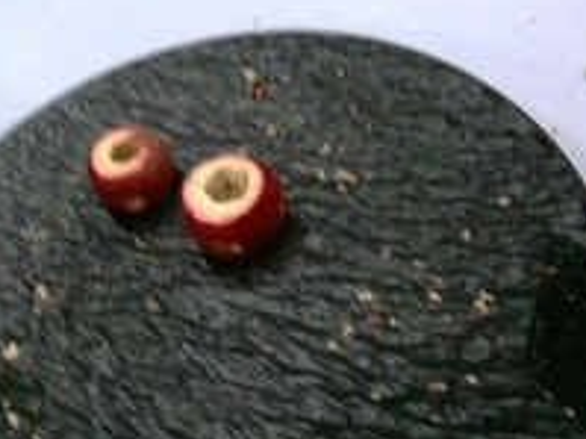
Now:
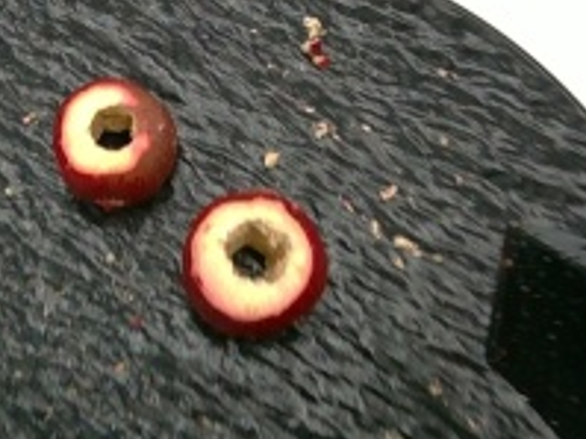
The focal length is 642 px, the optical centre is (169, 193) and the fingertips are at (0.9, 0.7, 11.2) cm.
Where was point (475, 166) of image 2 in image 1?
[381, 117]
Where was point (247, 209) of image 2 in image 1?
[215, 163]
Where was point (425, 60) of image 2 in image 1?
[328, 70]
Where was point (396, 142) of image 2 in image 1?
[322, 123]
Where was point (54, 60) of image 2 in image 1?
[88, 141]
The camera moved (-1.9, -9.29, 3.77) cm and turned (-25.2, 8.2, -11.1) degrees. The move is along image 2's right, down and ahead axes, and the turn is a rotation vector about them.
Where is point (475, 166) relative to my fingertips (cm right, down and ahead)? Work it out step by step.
Same point in image 1: (381, 117)
Lens distortion: small
Corrected for the turn = (381, 117) rotated by (25.2, -8.2, 11.1) degrees = (347, -154)
Disparity in y = -154 - 166 = -320 px
Pixels from centre = -154 - 193 = -347 px
Depth = (focal length * move down - pixels from centre * move ahead) / disparity = (642 * (-9.29) - (-347) * 3.77) / (-320) = (-5964.18 - (-1308.19)) / (-320) = -4655.99 / (-320) = 14.5 cm
Right of the camera = (x - centre x) * depth / focal length = (475 - 169) * 14.5 / 642 = 6.9 cm
Down from the camera = (y - centre y) * depth / focal length = (166 - 193) * 14.5 / 642 = -0.6 cm
From the fingertips = (right, down, depth) - fingertips = (6.9, -0.6, 14.5) - (0.9, 0.7, 11.2) = (6.0, -1.3, 3.3) cm
Between the fingers? no
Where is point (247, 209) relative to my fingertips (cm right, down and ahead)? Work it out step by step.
Same point in image 1: (215, 163)
Lens distortion: small
Corrected for the turn = (215, 163) rotated by (25.2, -8.2, 11.1) degrees = (158, -143)
Disparity in y = -143 - 209 = -352 px
Pixels from centre = -143 - 193 = -336 px
Depth = (focal length * move down - pixels from centre * move ahead) / disparity = (642 * (-9.29) - (-336) * 3.77) / (-352) = (-5964.18 - (-1266.72)) / (-352) = -4697.46 / (-352) = 13.3 cm
Right of the camera = (x - centre x) * depth / focal length = (247 - 169) * 13.3 / 642 = 1.6 cm
Down from the camera = (y - centre y) * depth / focal length = (209 - 193) * 13.3 / 642 = 0.3 cm
From the fingertips = (right, down, depth) - fingertips = (1.6, 0.3, 13.3) - (0.9, 0.7, 11.2) = (0.7, -0.4, 2.1) cm
Between the fingers? no
